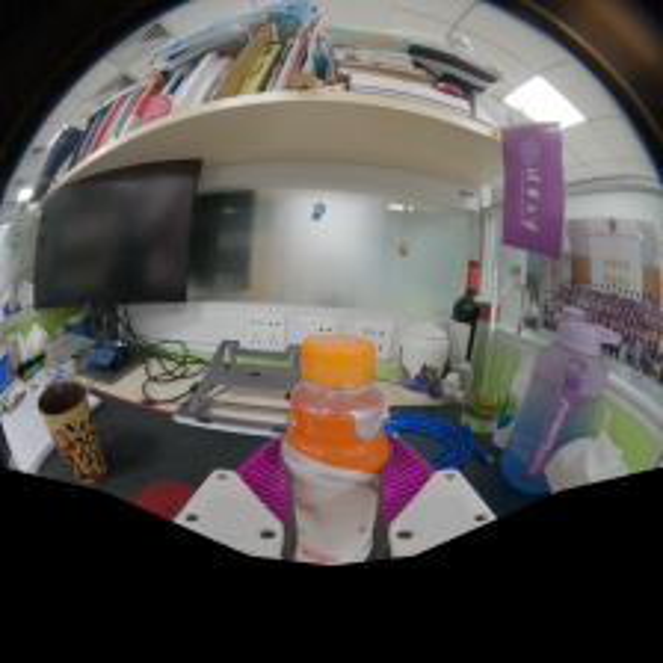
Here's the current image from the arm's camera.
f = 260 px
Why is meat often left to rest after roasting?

Resting lets the juices settle back through the meat, so less is lost when it is cut.

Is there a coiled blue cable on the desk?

Yes, a coiled blue cable is lying on the desk.

The shelf near [282, 125] nearer to the lens than the orange cap near [338, 362]? Reply YES or NO.

NO.

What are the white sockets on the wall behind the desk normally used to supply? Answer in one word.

Electricity

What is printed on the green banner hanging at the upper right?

The banner is purple, with white writing.

